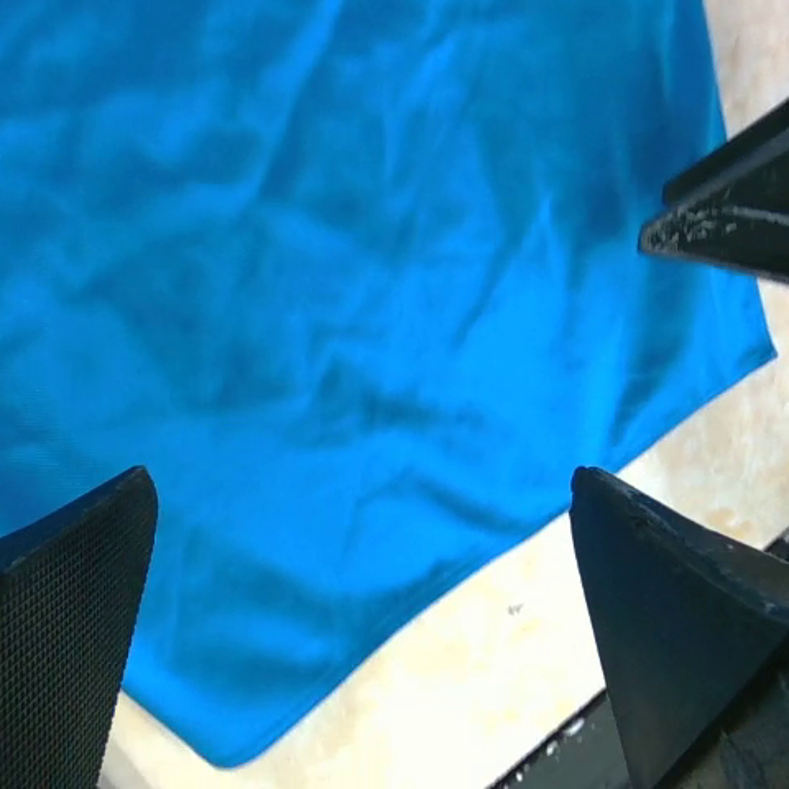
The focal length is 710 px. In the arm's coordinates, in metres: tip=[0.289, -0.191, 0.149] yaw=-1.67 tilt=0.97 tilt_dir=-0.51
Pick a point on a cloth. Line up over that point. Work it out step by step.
Cloth: pixel (209, 239)
Going straight down, the gripper lands at: (188, 443)
Gap right in the picture ~ 0.008 m
Gap up in the picture ~ 0.075 m
Picture right, in the arm's axes = (cos(yaw), sin(yaw)) = (cos(-1.67), sin(-1.67)) = (-0.099, -0.995)
Picture up, in the arm's axes = (-sin(yaw), cos(yaw)) = (0.995, -0.099)
Move = gap right * picture right + gap up * picture up = 0.008 * (-0.099, -0.995) + 0.075 * (0.995, -0.099) = (0.074, -0.015) m
Target = tip + move = (0.289, -0.191) + (0.074, -0.015) = (0.363, -0.206) m
Length of the move = sqrt(0.074**2 + (-0.015)**2) = 0.076 m
Lined up before the move (within 0.02 m)? 0.076 >= 0.02, so no
